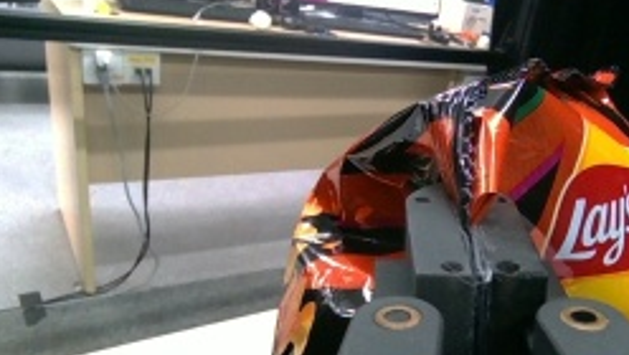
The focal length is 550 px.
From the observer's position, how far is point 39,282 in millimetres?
1664

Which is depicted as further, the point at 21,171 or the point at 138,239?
the point at 21,171

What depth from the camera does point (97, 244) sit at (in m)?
1.892

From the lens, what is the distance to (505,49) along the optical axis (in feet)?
5.049

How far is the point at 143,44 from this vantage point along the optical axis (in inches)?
42.04

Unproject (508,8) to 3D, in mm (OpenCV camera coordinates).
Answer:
(537, -467, 1494)

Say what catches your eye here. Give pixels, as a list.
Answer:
- bag (574, 224)

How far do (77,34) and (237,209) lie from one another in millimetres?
1279

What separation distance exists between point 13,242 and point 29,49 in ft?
4.979

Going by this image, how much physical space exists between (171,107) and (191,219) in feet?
2.258

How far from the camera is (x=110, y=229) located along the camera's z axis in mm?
1994

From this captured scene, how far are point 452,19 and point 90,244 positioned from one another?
1535 mm

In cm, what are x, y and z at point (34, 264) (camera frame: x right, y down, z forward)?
(-81.7, 26.4, 174.1)

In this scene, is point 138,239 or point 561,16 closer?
point 561,16

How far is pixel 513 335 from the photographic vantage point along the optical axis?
8.2 cm

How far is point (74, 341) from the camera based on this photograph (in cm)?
145.8

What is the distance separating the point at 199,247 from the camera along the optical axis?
192.9cm

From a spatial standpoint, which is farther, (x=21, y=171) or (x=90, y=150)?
(x=21, y=171)
